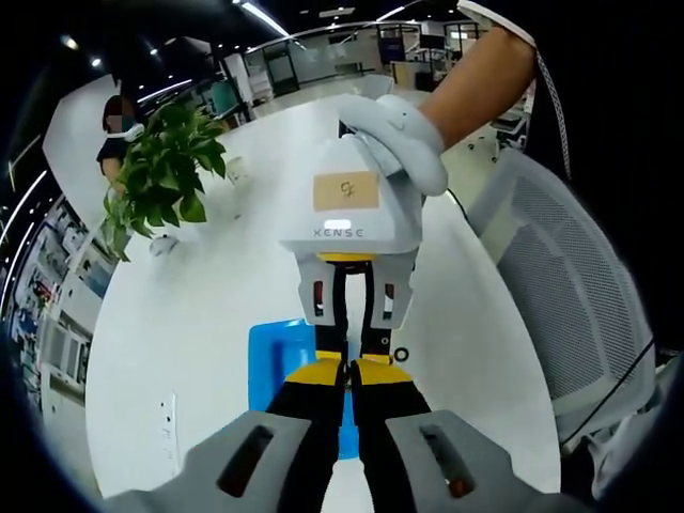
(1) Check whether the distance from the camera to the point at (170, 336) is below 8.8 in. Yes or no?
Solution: No
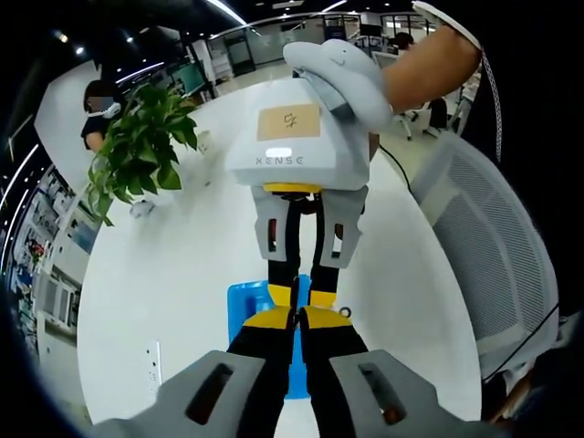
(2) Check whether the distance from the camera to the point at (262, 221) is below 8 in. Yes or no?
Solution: Yes
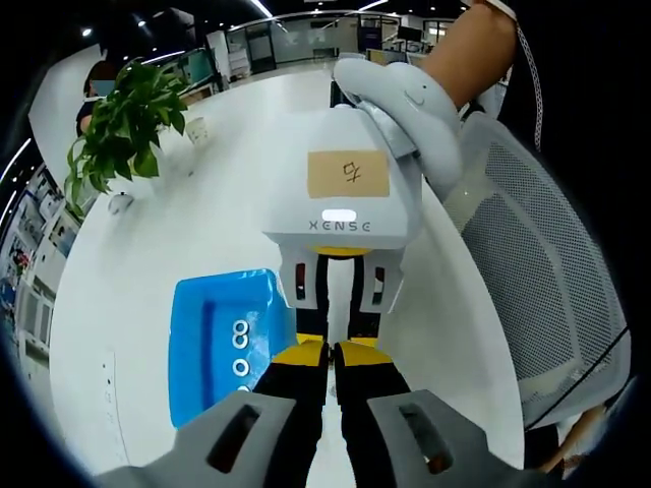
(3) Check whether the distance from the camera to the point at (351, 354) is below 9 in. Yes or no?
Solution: Yes
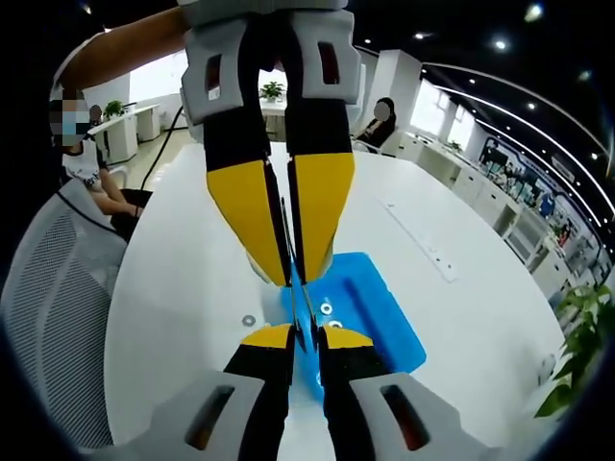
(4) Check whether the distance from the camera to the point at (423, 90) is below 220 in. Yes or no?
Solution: Yes
